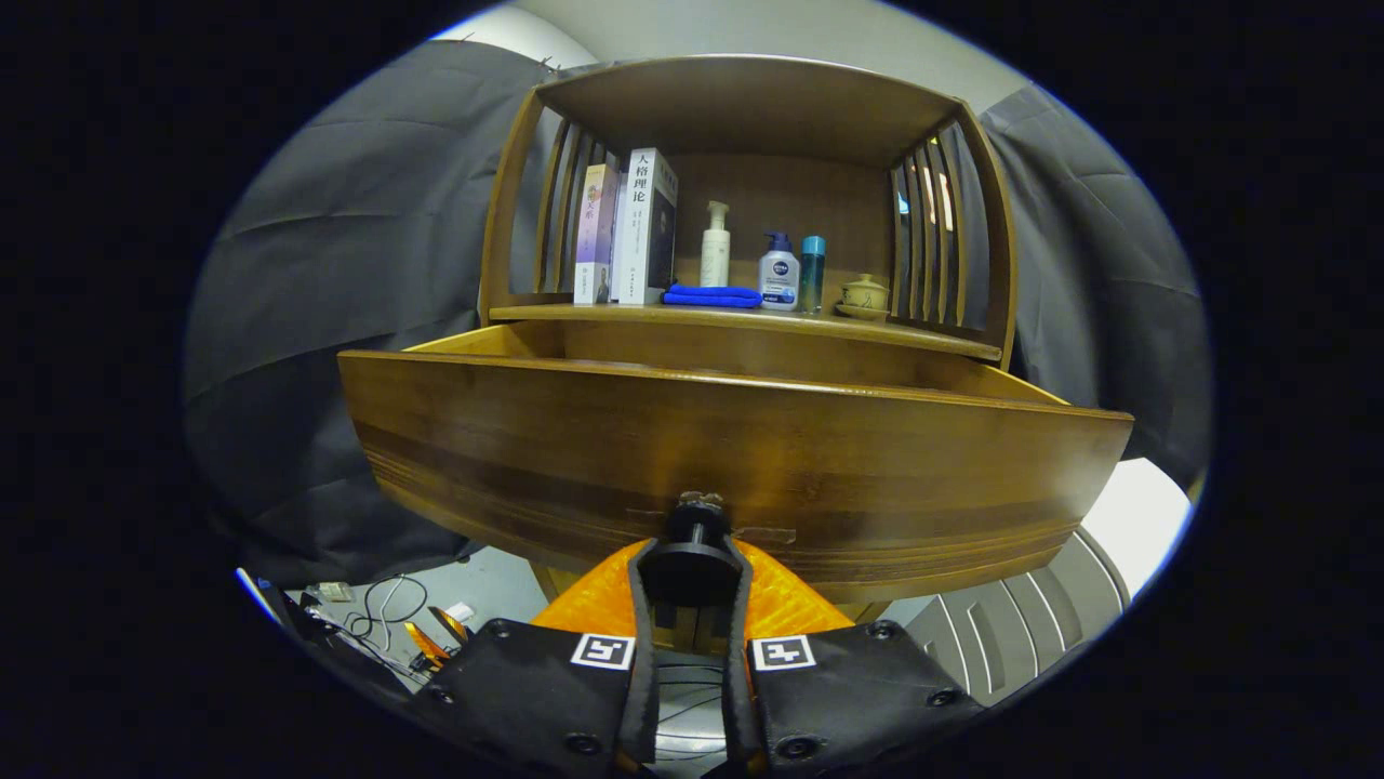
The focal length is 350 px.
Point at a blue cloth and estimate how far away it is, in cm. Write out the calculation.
Position in the image: (684, 295)
Edges: (665, 294), (761, 298)
Size in the image = √((761 - 665)² + (298 - 294)²) = 96 px
Real size ≈ 13.0 cm
Depth = focal length · real size / size in the image = 350 · 13.0 / 96 = 47.4 cm
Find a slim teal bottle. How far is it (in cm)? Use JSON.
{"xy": [814, 245], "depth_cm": 45.9}
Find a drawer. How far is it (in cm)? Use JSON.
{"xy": [905, 472], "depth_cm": 13.8}
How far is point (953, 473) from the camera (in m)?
0.14
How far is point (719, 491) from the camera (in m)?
0.15
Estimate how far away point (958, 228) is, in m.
0.29
